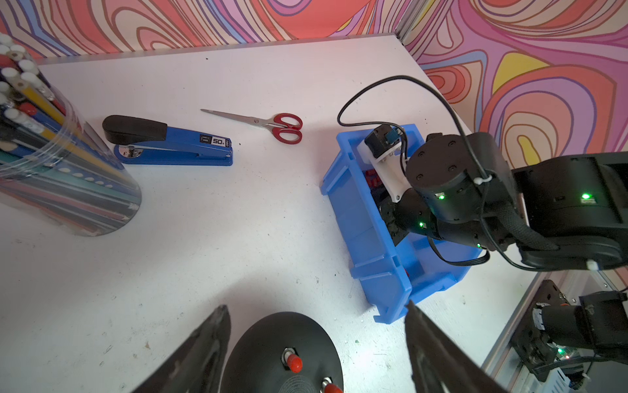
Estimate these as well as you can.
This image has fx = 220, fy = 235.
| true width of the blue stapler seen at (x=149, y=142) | 5cm. |
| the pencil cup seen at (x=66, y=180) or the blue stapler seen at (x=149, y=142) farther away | The blue stapler. |
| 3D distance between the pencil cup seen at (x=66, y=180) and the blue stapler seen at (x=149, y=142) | 11cm. |
